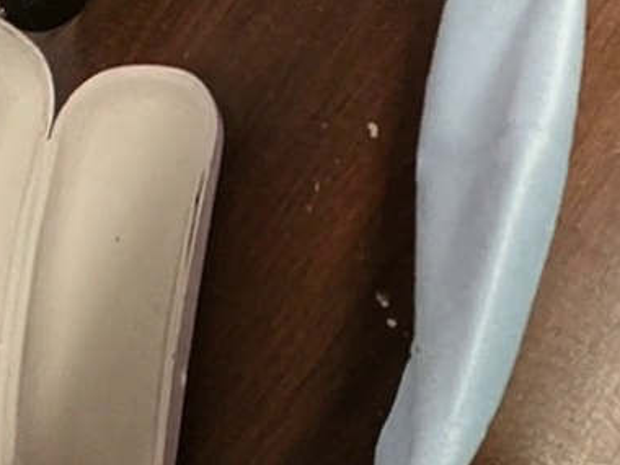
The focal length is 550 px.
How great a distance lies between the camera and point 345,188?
0.529 ft

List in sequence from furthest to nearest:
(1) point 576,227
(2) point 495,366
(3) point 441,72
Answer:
(1) point 576,227 > (3) point 441,72 > (2) point 495,366

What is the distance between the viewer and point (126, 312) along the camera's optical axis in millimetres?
170

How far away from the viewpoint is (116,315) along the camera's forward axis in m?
0.170

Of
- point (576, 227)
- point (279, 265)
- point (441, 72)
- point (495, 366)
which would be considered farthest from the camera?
point (279, 265)

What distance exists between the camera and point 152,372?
0.163m

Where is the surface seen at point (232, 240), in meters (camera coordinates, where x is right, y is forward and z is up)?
(-0.024, 0.168, -0.002)

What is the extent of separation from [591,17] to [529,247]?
10.6 cm

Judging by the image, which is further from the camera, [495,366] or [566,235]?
[566,235]

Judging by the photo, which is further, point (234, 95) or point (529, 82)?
point (234, 95)

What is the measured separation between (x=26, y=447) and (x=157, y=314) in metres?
0.067

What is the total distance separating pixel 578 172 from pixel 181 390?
13.1 cm

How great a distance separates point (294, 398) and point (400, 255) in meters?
0.051

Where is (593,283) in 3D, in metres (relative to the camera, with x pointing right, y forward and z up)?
(0.078, 0.137, -0.013)

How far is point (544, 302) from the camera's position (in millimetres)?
140

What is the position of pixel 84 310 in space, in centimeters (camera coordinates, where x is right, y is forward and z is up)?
(-7.6, 17.4, -2.5)

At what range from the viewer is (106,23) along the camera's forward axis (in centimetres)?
20.1

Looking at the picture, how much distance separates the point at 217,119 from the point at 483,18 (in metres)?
0.083

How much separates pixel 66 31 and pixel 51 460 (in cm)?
16.4

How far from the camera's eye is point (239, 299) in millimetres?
163

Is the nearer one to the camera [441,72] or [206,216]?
[441,72]

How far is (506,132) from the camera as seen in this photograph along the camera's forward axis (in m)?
0.099

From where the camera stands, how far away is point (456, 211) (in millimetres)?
105
